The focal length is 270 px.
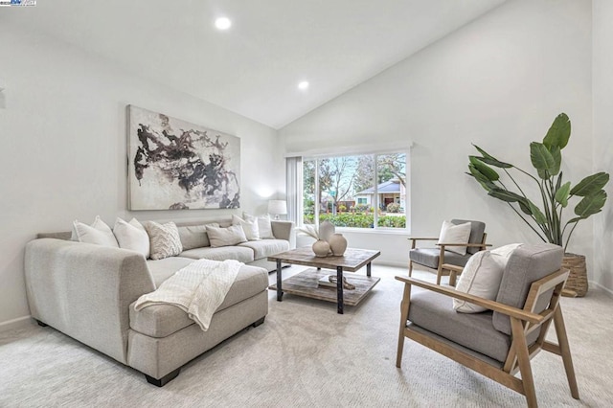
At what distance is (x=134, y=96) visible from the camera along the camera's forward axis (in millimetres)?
3299

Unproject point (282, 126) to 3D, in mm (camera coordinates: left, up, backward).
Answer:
(516, 1628, -5770)

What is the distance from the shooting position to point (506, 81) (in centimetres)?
391

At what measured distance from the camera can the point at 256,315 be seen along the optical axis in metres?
2.32

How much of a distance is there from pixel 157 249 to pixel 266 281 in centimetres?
141

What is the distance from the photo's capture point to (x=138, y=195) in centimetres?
331

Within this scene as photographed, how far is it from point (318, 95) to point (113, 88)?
124 inches

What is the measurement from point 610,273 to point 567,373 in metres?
2.60

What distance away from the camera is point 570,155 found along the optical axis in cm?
357

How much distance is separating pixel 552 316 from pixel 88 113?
4.20m

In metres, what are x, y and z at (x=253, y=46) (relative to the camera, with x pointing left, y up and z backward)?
(0.67, 1.98, -3.43)

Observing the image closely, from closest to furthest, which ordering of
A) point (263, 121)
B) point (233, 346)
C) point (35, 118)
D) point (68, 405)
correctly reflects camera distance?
point (68, 405), point (233, 346), point (35, 118), point (263, 121)

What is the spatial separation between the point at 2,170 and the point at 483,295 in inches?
145

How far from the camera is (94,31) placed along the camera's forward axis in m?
2.65

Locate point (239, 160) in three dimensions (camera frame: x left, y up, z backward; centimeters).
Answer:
(117, 77, -481)

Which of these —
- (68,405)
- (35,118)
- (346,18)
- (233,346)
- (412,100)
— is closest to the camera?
(68,405)

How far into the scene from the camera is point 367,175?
506cm

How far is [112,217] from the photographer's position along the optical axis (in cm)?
310

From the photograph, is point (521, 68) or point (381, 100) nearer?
point (521, 68)

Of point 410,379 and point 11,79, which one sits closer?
point 410,379

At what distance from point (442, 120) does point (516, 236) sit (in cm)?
201

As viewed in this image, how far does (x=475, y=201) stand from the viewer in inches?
161

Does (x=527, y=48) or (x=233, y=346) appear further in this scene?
(x=527, y=48)
